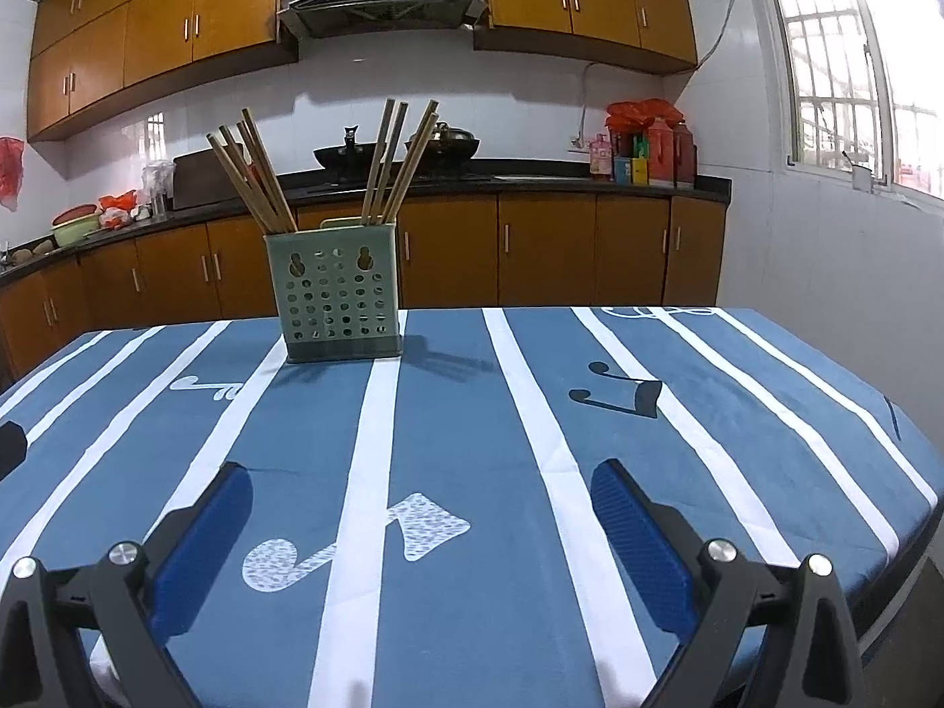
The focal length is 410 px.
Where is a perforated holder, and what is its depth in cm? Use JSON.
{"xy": [336, 273], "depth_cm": 39.8}
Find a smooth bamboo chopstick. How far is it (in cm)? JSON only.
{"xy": [374, 167], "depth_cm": 33.4}
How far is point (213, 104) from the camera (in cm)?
166.4
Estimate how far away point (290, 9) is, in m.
1.182
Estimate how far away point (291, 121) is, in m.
1.749
